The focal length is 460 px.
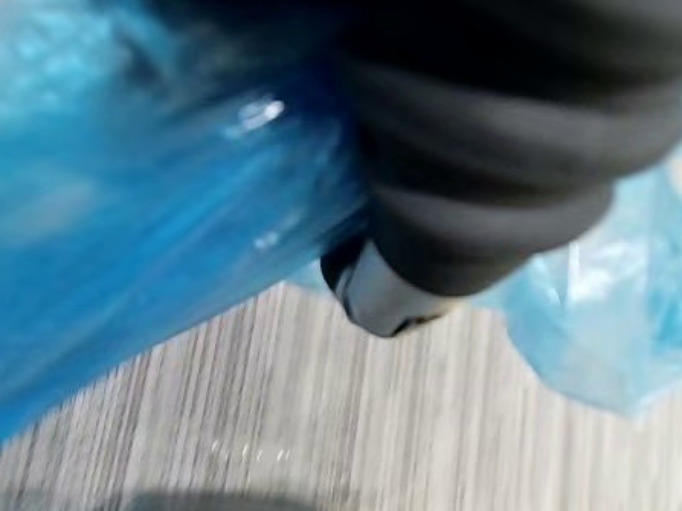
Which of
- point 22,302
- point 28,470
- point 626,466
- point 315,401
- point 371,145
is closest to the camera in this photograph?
point 371,145

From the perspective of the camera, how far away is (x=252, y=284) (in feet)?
0.405

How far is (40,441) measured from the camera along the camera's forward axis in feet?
1.461

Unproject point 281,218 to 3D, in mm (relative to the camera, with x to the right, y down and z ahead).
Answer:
(-15, -9, 115)

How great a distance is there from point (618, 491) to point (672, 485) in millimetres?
192

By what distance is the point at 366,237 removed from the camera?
112 millimetres

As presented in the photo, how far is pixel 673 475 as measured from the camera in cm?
100.9

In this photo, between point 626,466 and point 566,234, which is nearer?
point 566,234

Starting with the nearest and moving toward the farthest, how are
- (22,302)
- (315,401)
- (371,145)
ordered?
1. (371,145)
2. (22,302)
3. (315,401)

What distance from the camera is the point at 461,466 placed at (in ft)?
2.355

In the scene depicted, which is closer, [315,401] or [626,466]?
[315,401]

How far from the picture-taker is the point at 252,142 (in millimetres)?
105

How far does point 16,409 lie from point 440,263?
130mm

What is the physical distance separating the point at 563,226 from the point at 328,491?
607mm

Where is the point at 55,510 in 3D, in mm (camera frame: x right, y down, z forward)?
(-292, 261, 443)

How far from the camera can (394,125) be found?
0.252 ft

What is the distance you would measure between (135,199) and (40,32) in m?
0.038

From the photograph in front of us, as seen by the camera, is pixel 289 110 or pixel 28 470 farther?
pixel 28 470

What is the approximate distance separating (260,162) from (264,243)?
21mm

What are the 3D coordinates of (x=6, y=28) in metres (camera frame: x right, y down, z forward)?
(-0.071, -0.048, 0.096)

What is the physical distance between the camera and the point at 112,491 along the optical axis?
47.0 cm

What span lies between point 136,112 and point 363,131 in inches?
2.05

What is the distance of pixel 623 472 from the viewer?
924mm
